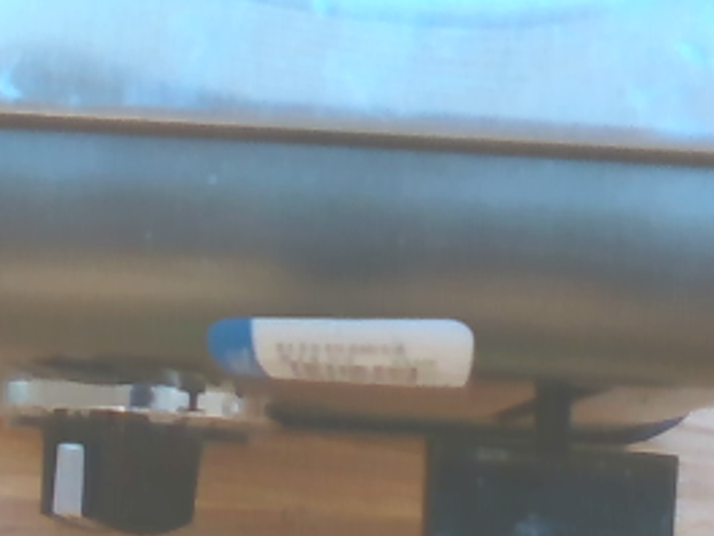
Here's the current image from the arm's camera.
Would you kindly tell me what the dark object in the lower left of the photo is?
It looks like a black knob with a pale pointer mark.

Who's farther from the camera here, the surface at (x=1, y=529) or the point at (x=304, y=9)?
the surface at (x=1, y=529)

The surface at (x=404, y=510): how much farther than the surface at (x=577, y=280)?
16.5 cm

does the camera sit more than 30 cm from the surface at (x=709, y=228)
no

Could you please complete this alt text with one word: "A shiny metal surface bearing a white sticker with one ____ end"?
Blue

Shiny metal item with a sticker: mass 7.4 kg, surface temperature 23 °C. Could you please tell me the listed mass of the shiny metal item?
7.4 kg

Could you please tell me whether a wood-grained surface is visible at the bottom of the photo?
Yes, a wood-grained surface is visible there.

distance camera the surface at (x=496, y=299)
19.4 cm

